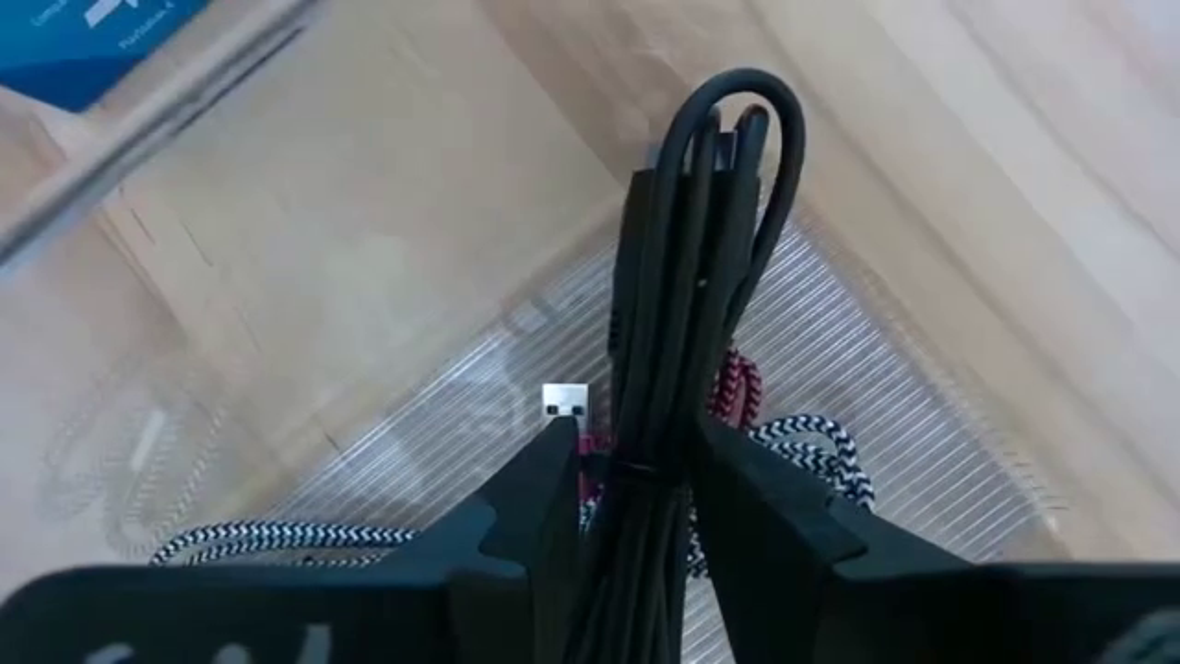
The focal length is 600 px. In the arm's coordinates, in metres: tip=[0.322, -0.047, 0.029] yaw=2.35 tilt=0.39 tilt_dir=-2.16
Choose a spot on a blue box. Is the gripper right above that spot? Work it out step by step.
Blue box: at (76, 43)
Spot straight below the gripper: (646, 436)
Error right in the picture ≈ -0.134 m
Error up in the picture ≈ 0.089 m
Picture right, in the arm's axes = (cos(yaw), sin(yaw)) = (cos(2.35), sin(2.35)) = (-0.703, 0.711)
Picture up, in the arm's axes = (-sin(yaw), cos(yaw)) = (-0.711, -0.703)
Move = error right · picture right + error up · picture up = -0.134 · (-0.703, 0.711) + 0.089 · (-0.711, -0.703) = (0.031, -0.158) m
Target = tip + move = (0.322, -0.047) + (0.031, -0.158) = (0.353, -0.205) m
Distance to move = √(0.031² + (-0.158)²) = 0.161 m
Lined up (within 0.02 m)? 0.161 ≥ 0.02, so no
